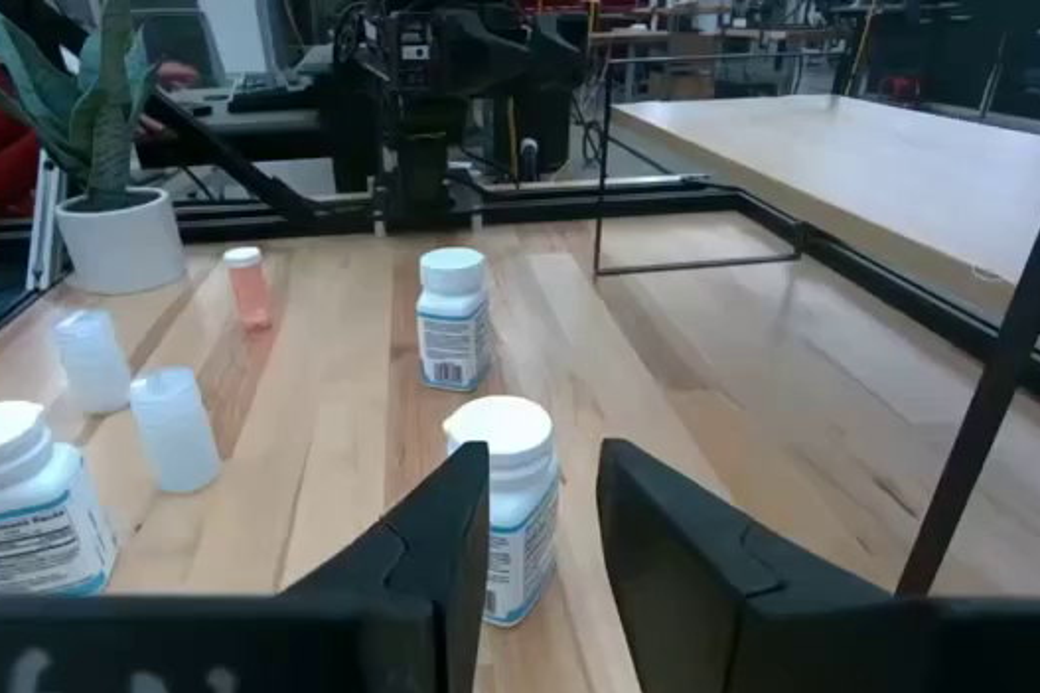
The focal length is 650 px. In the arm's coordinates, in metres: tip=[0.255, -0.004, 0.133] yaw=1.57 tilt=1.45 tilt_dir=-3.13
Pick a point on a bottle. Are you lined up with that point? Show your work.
Bottle: at (14, 514)
Going straight down, the gripper lands: below the image
Offset right in the image ~ -0.200 m
Offset up in the image ~ 0.106 m
Image right, in the arm's axes = (cos(yaw), sin(yaw)) = (cos(1.57), sin(1.57)) = (0.001, 1.000)
Image up, in the arm's axes = (-sin(yaw), cos(yaw)) = (-1.000, 0.001)
Move = offset right * image right + offset up * image up = -0.200 * (0.001, 1.000) + 0.106 * (-1.000, 0.001) = (-0.106, -0.200) m
Target = tip + move = (0.255, -0.004) + (-0.106, -0.200) = (0.149, -0.204) m
Distance to move = sqrt((-0.106)**2 + (-0.200)**2) = 0.226 m
Lined up (within 0.02 m)? 0.226 >= 0.02, so no
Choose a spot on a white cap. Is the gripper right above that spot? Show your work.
White cap: at (452, 265)
Going straight down, the gripper lands: below the image
Offset right in the image ~ -0.034 m
Offset up in the image ~ 0.283 m
Image right, in the arm's axes = (cos(yaw), sin(yaw)) = (cos(1.57), sin(1.57)) = (0.001, 1.000)
Image up, in the arm's axes = (-sin(yaw), cos(yaw)) = (-1.000, 0.001)
Move = offset right * image right + offset up * image up = -0.034 * (0.001, 1.000) + 0.283 * (-1.000, 0.001) = (-0.283, -0.034) m
Target = tip + move = (0.255, -0.004) + (-0.283, -0.034) = (-0.028, -0.038) m
Distance to move = sqrt((-0.283)**2 + (-0.034)**2) = 0.285 m
Lined up (within 0.02 m)? 0.285 >= 0.02, so no
